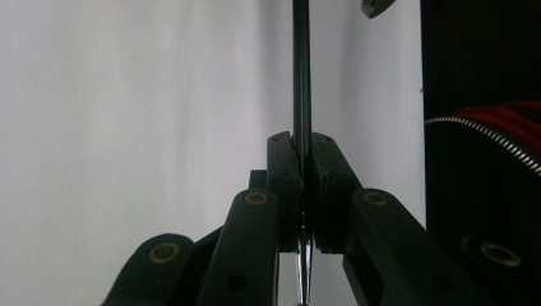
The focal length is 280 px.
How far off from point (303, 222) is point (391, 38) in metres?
0.163

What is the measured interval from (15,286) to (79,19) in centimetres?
16.6

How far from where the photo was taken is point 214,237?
0.231ft

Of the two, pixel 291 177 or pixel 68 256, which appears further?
pixel 68 256

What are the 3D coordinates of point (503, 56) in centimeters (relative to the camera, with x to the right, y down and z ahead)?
(15.7, -6.5, 18.5)

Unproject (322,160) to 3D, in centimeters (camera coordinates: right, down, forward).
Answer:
(1.6, 0.2, 8.8)

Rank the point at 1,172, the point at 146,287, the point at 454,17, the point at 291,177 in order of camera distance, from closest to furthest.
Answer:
the point at 146,287 → the point at 291,177 → the point at 1,172 → the point at 454,17

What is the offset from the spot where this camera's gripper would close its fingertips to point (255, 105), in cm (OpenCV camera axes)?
(-2.0, -3.4, 7.2)

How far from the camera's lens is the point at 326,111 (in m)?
0.190

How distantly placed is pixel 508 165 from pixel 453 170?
0.040 meters

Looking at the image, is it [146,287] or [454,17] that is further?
[454,17]

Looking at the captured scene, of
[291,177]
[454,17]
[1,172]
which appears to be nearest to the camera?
[291,177]

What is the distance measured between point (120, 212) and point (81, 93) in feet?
0.252

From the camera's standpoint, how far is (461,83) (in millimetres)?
201

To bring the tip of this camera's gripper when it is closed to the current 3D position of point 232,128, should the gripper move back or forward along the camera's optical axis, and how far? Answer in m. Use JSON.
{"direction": "forward", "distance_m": 0.070}

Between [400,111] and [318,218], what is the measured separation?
14.7 cm

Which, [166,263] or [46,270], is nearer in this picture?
[166,263]

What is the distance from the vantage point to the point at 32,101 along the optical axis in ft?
0.538

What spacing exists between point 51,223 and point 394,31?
258 mm

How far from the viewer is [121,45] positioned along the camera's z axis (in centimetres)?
17.0

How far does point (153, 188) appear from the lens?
17.6cm

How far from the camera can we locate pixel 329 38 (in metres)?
0.188

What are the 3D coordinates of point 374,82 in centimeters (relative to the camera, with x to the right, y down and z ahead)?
(7.3, -5.0, 19.4)

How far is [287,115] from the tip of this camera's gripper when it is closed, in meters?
0.080

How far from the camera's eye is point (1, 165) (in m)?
0.163

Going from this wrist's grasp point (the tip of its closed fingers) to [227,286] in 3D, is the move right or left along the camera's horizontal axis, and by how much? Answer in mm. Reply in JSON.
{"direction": "left", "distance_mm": 18}

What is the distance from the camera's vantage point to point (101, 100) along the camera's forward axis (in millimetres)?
169
